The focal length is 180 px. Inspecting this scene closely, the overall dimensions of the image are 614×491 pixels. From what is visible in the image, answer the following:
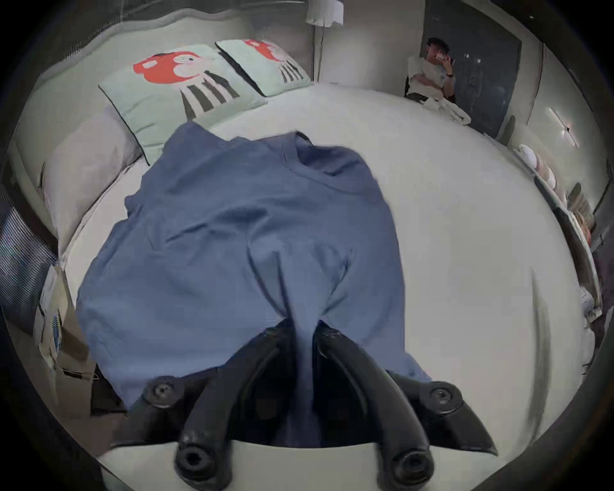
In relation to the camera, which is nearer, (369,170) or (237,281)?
(237,281)

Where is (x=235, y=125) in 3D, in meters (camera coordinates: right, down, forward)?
(-0.174, -0.293, 0.357)

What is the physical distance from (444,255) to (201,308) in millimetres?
239

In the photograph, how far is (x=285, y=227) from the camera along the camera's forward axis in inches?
6.46

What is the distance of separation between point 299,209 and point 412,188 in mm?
164

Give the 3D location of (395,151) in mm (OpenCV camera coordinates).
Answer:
(160, -171, 277)

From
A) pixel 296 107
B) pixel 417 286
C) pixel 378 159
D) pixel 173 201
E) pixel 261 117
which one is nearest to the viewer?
pixel 417 286

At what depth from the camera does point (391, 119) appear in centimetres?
40.4

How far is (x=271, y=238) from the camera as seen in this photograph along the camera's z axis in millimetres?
157

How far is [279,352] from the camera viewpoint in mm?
75

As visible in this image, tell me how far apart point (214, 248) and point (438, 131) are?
2.224ft

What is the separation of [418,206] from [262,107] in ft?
1.736

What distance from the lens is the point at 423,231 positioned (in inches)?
6.93

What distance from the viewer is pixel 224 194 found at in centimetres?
18.8

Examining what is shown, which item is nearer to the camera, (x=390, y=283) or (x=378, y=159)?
(x=390, y=283)

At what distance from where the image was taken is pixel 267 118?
37.2 cm

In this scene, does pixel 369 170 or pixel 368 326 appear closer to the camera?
pixel 368 326

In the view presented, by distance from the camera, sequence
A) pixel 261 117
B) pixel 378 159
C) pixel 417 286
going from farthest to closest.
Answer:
pixel 261 117
pixel 378 159
pixel 417 286

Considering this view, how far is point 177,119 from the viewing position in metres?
0.273

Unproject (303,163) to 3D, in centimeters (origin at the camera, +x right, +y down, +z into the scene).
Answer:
(-0.5, -10.7, 22.2)

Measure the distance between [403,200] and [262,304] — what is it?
0.649ft

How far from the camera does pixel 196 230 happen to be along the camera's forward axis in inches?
6.38

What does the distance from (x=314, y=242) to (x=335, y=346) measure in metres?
0.096
